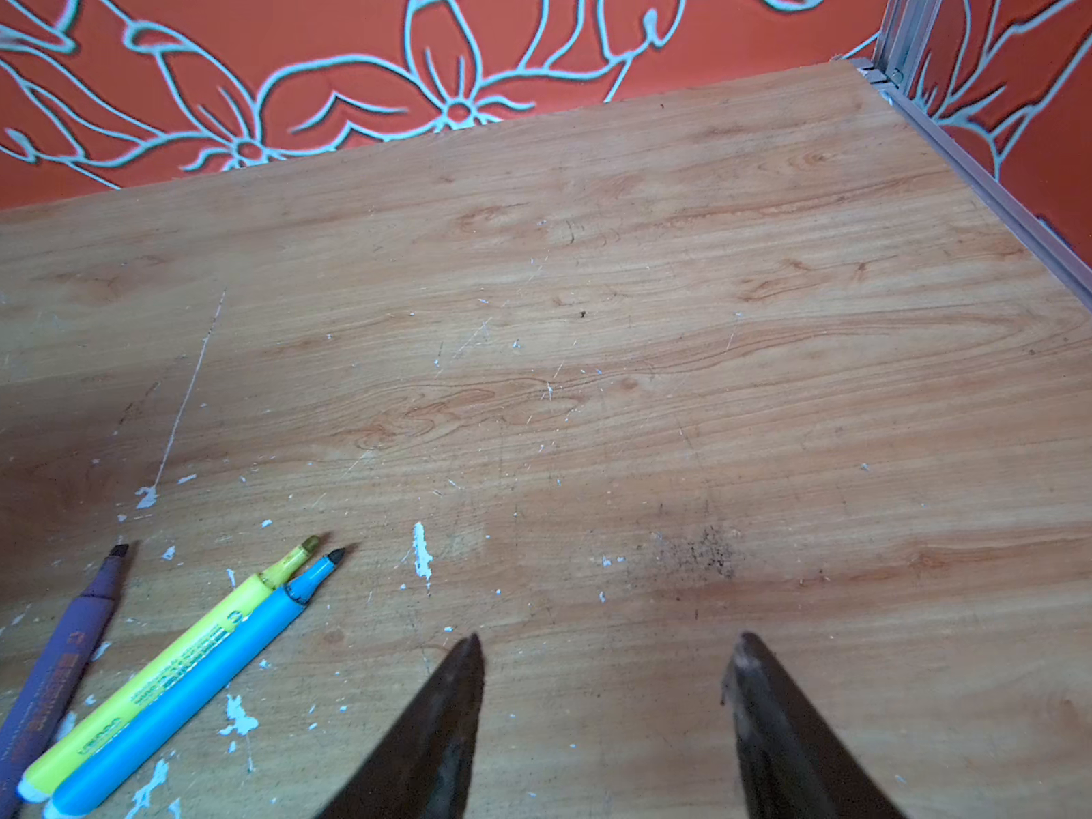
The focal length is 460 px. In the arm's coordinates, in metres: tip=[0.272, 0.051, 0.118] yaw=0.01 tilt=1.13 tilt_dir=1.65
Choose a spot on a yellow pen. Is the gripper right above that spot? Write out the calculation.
Yellow pen: at (97, 729)
Spot straight below the gripper: (643, 712)
Error right in the picture ≈ -0.218 m
Error up in the picture ≈ -0.002 m
Picture right, in the arm's axes = (cos(yaw), sin(yaw)) = (cos(0.01), sin(0.01)) = (1.000, 0.010)
Picture up, in the arm's axes = (-sin(yaw), cos(yaw)) = (-0.010, 1.000)
Move = error right × picture right + error up × picture up = -0.218 × (1.000, 0.010) + (-0.002) × (-0.010, 1.000) = (-0.218, -0.004) m
New position = tip + move = (0.272, 0.051) + (-0.218, -0.004) = (0.054, 0.047) m
Length of the move = √((-0.218)² + (-0.004)²) = 0.218 m
Lined up (within 0.02 m)? 0.218 ≥ 0.02, so no
